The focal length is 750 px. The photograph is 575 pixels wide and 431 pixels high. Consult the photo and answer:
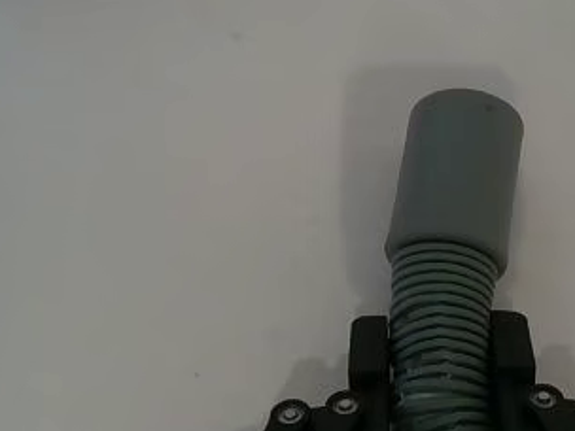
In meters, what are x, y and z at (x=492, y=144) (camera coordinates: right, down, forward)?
(0.050, -0.018, 0.178)

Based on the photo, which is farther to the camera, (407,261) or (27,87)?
(27,87)

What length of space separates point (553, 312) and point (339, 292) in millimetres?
56

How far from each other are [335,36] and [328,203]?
55 millimetres

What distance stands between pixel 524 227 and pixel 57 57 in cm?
14.5

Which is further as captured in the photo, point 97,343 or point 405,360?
point 97,343

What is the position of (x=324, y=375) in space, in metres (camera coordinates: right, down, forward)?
(0.009, 0.040, 0.186)

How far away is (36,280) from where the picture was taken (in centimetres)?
20.7

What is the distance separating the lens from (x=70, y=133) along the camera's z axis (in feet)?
0.735

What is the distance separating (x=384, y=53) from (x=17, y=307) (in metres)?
0.123

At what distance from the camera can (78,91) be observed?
9.02 inches

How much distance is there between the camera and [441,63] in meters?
0.220

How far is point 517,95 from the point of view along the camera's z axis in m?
0.213

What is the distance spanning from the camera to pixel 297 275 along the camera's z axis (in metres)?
0.198

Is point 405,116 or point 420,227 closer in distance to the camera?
point 420,227

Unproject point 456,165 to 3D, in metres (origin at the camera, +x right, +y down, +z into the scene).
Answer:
(0.041, -0.012, 0.176)

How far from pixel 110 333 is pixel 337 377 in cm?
5.9

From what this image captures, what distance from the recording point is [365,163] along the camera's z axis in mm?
209

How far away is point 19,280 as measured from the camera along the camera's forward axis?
0.681 ft

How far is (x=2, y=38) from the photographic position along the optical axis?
0.239 metres

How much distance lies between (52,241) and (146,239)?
25 mm
